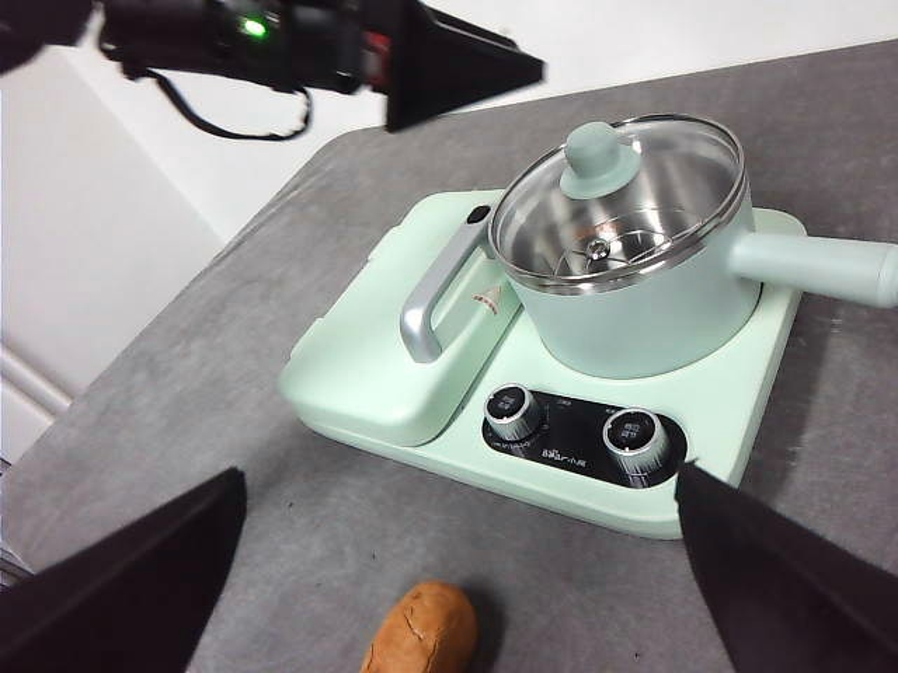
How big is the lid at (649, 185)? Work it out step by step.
Physical span ≈ 15.5 cm
Endpoints: (497, 253), (739, 146)
Span in the image = √((739 − 497)² + (253 − 146)²) = 265 px
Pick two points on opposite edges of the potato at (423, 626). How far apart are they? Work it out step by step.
Physical span ≈ 5.6 cm
Endpoints: (380, 626), (476, 626)
Span in the image = 476 − 380 = 96 px
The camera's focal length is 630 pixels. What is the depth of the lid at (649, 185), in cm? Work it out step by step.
Distance from the camera = focal length × physical span ÷ span in the image = 630 × 15.5 ÷ 265 = 36.8 cm
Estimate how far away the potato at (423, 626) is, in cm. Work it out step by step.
Distance from the camera = focal length × physical span ÷ span in the image = 630 × 5.6 ÷ 96 = 36.8 cm
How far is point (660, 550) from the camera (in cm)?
37.8
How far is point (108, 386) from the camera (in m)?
0.833
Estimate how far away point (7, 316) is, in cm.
128.9
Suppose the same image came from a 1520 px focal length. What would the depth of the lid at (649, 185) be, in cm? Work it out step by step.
Distance from the camera = focal length × physical span ÷ span in the image = 1520 × 15.5 ÷ 265 = 88.9 cm
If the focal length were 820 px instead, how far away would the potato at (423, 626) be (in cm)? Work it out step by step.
Distance from the camera = focal length × physical span ÷ span in the image = 820 × 5.6 ÷ 96 = 47.8 cm
